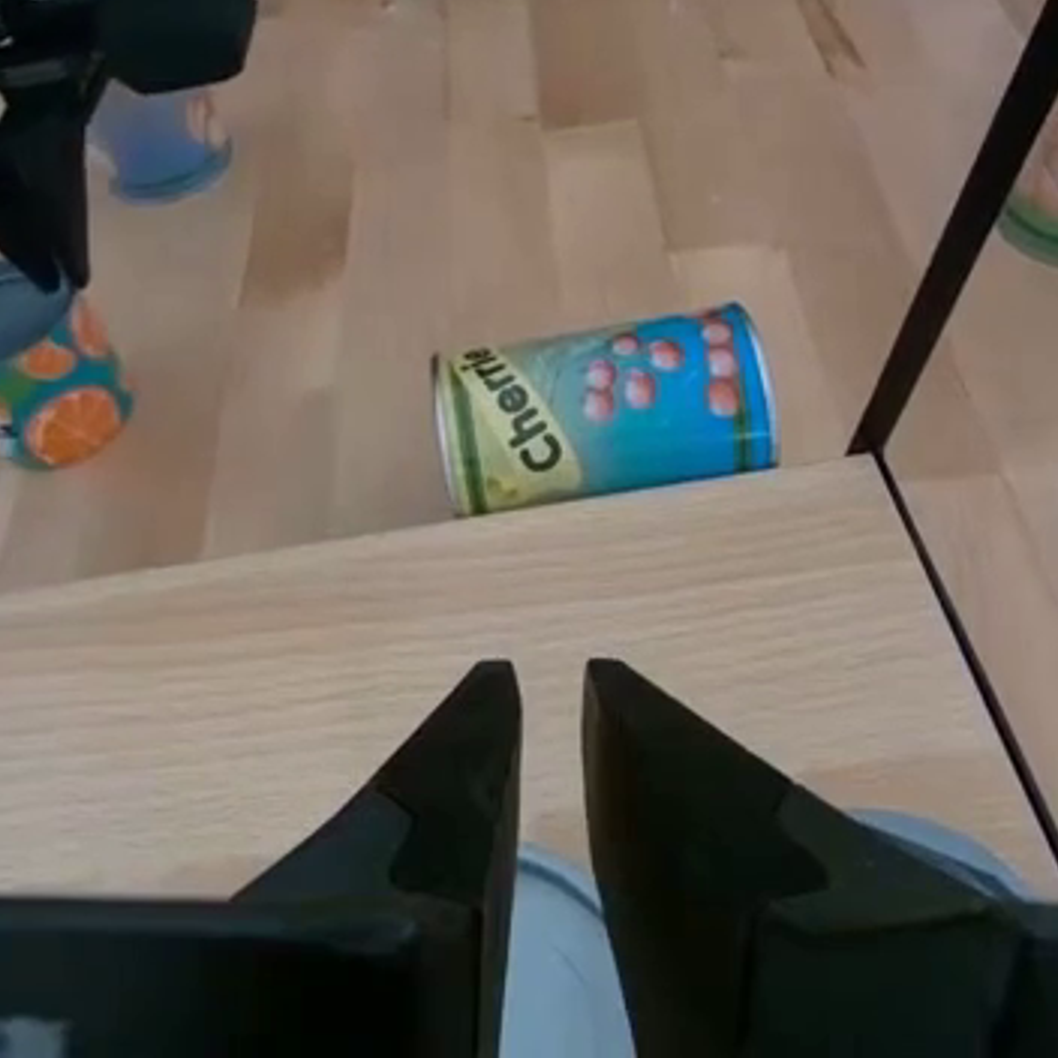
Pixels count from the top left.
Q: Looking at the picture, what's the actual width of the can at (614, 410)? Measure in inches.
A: 2.0 in
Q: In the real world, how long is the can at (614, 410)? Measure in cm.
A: 9.8 cm
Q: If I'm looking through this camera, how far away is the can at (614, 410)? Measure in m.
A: 0.287 m
